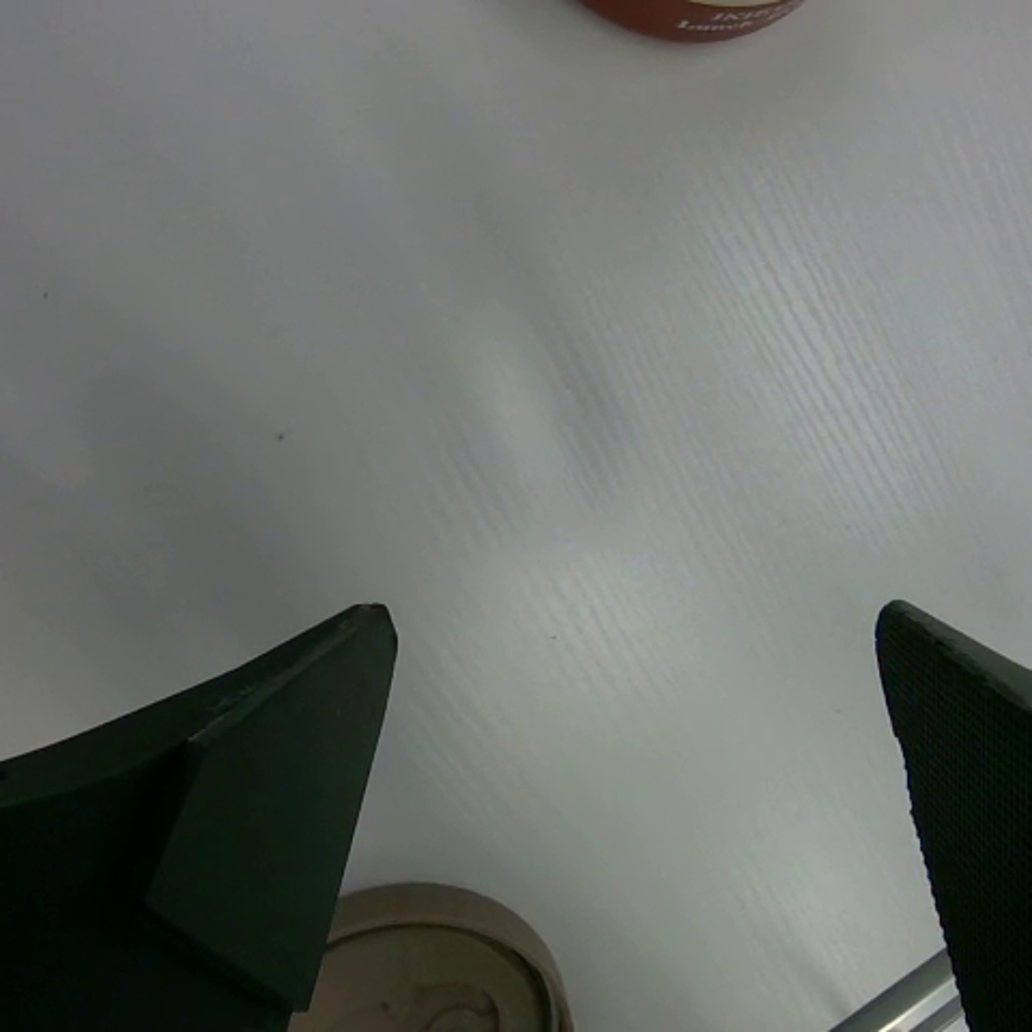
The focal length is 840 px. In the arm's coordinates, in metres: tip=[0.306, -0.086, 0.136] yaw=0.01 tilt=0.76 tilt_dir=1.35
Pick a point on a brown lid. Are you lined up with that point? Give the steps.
Brown lid: at (426, 957)
Going straight down, the gripper lands at: (547, 528)
Gap right in the image ≈ -0.042 m
Gap up in the image ≈ -0.141 m
Image right, in the arm's axes = (cos(yaw), sin(yaw)) = (cos(0.01), sin(0.01)) = (1.000, 0.010)
Image up, in the arm's axes = (-sin(yaw), cos(yaw)) = (-0.010, 1.000)
Move = gap right · image right + gap up · image up = -0.042 · (1.000, 0.010) + (-0.141) · (-0.010, 1.000) = (-0.041, -0.141) m
Target = tip + move = (0.306, -0.086) + (-0.041, -0.141) = (0.265, -0.227) m
Distance to move = √((-0.041)² + (-0.141)²) = 0.147 m
Lined up (within 0.02 m)? 0.147 ≥ 0.02, so no
